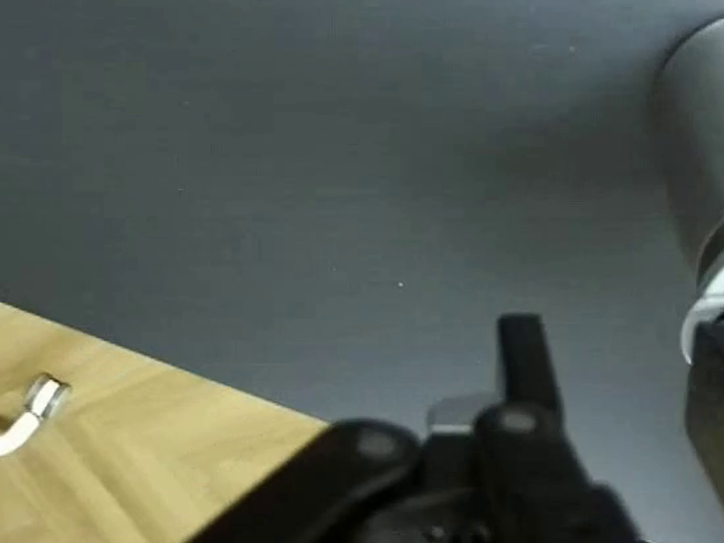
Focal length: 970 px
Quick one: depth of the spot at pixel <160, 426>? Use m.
about 1.758 metres
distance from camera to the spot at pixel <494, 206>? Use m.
about 0.568 metres
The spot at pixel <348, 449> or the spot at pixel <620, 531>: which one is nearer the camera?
the spot at pixel <620, 531>
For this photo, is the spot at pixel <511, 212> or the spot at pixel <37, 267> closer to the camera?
the spot at pixel <511, 212>
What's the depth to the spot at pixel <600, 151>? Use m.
about 0.535 metres
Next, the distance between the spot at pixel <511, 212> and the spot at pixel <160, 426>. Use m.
about 1.308 metres
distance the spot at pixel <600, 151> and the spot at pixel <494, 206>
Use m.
about 0.071 metres
